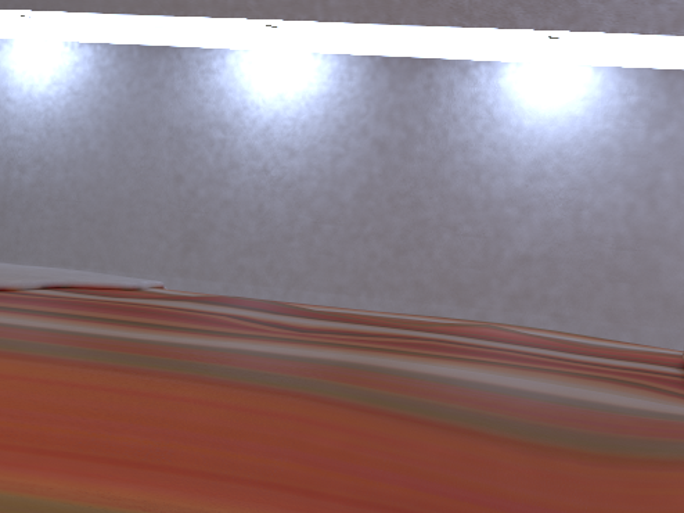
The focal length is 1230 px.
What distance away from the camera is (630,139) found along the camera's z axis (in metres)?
4.02

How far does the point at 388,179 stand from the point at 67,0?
4.24 ft

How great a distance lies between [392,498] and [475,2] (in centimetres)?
305

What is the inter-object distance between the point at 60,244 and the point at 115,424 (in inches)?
136

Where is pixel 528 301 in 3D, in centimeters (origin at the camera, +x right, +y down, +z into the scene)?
(61, 15, 409)

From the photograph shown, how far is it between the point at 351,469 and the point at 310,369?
20cm

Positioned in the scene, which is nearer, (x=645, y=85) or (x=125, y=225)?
(x=645, y=85)

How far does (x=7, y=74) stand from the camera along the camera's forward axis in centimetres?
459

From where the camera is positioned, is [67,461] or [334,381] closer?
[67,461]

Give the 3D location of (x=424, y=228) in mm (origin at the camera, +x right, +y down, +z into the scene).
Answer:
(278, -96, 4181)

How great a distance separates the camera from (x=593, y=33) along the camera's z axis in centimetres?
386

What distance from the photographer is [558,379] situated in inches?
56.0

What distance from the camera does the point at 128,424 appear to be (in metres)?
1.16

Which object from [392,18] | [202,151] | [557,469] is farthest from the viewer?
[202,151]

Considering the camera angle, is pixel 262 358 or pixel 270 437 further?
pixel 262 358

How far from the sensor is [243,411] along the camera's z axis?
116 centimetres

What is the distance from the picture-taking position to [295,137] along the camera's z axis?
14.1 feet

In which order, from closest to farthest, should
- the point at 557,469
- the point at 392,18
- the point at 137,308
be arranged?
the point at 557,469 → the point at 137,308 → the point at 392,18

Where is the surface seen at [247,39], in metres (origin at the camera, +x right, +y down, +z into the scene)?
(-0.34, -0.77, 4.35)

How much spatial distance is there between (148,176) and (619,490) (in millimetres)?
3521

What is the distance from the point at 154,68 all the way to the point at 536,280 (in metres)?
1.57

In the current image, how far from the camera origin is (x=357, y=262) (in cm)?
423

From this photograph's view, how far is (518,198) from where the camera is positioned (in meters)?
4.11
